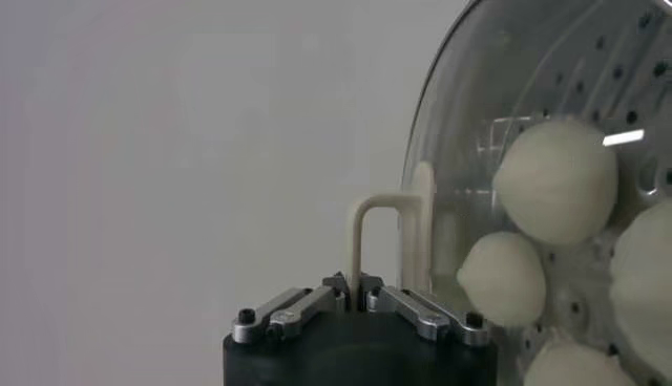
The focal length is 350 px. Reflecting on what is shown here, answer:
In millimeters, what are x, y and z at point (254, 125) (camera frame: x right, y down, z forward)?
(-121, -109, 514)

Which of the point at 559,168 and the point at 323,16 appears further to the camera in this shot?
the point at 323,16

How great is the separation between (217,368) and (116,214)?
0.874 ft

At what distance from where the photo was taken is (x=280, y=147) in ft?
1.685

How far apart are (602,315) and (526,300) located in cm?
5.3

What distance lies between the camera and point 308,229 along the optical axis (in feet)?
1.663

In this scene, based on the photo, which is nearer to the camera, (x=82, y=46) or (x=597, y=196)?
(x=597, y=196)

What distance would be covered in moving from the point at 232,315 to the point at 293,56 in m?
0.393

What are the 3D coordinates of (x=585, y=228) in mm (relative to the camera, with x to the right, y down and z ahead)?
(155, 18, 214)

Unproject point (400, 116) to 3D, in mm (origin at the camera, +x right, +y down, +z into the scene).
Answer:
(97, -123, 521)

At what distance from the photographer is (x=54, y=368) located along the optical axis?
48.7 centimetres

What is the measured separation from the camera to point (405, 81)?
52.5cm

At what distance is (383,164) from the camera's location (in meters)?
0.515

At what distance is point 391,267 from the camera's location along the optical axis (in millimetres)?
507

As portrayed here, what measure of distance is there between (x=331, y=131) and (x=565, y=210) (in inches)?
14.00

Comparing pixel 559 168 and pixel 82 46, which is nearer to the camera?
pixel 559 168

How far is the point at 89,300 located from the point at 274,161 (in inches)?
13.06

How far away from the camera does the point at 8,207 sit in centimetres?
49.1

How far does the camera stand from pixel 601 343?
0.700 ft

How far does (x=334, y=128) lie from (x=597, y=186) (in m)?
0.365

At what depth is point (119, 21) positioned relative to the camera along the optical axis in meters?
0.509
